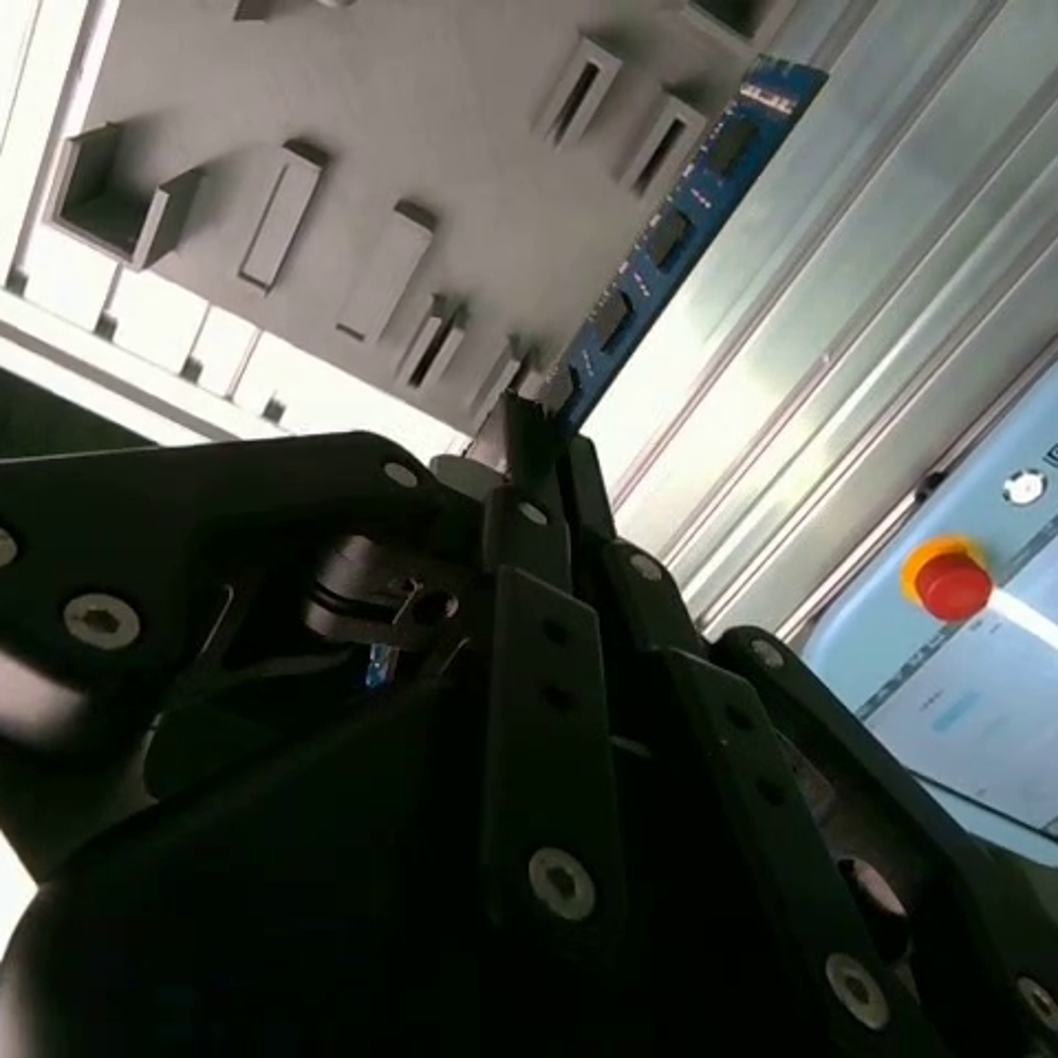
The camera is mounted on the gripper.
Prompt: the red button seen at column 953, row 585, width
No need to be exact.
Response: About 1 in across.

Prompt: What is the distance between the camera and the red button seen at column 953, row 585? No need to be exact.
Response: The depth is 14 in.

